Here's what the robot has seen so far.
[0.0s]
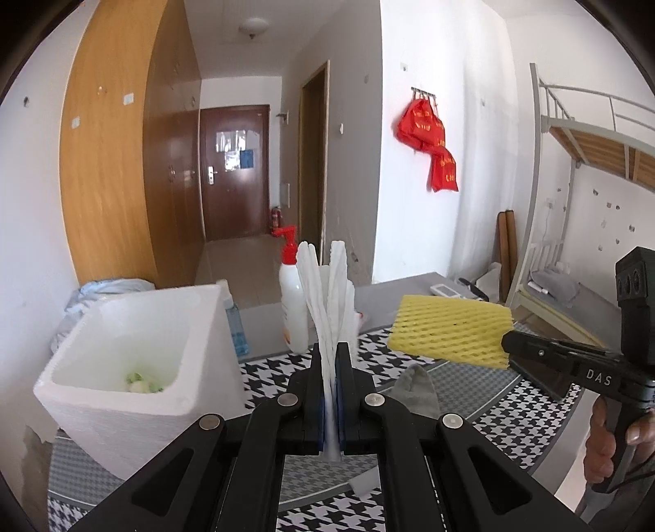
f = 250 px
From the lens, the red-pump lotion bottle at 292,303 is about 359 mm away.
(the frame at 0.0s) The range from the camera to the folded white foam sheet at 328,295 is 125 mm.
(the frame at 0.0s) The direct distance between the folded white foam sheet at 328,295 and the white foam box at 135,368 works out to 304 mm.
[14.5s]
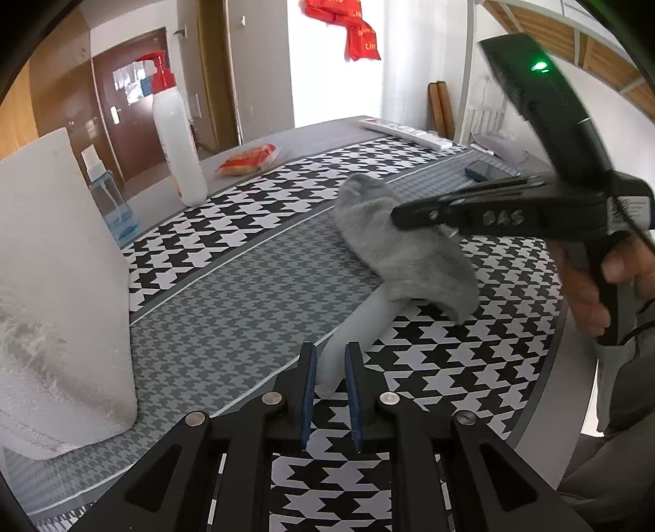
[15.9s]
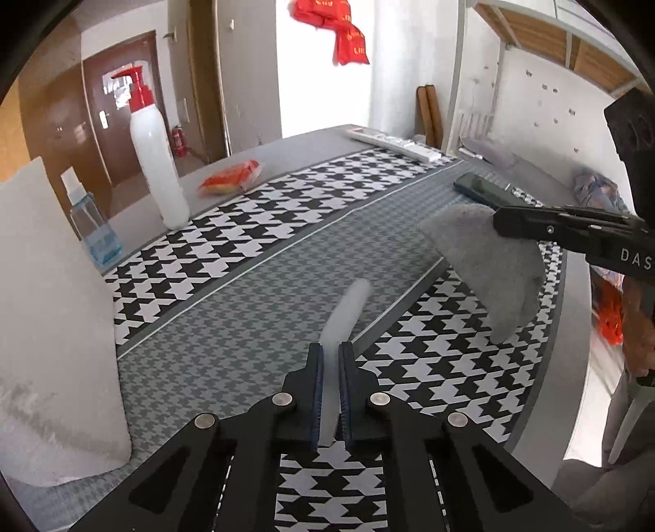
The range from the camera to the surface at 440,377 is 141 mm.
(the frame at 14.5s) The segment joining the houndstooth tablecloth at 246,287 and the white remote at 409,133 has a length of 392 mm.
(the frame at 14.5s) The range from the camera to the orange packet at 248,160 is 295 mm.
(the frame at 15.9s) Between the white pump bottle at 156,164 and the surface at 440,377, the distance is 314 mm.
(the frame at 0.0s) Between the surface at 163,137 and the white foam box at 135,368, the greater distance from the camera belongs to the surface at 163,137.
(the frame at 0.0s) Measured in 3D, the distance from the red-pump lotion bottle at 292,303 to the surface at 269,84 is 3945 mm.
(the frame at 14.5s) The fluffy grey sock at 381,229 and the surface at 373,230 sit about 6 mm from each other.
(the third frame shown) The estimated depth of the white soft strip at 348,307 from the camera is 152 mm.
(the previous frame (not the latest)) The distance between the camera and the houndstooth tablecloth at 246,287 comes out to 177 mm.
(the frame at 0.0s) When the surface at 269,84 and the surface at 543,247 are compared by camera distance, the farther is the surface at 269,84.
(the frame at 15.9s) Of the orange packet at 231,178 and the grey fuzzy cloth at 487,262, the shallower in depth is the grey fuzzy cloth.
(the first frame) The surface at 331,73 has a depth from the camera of 1526 mm.
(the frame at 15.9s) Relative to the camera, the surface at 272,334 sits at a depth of 165 mm.
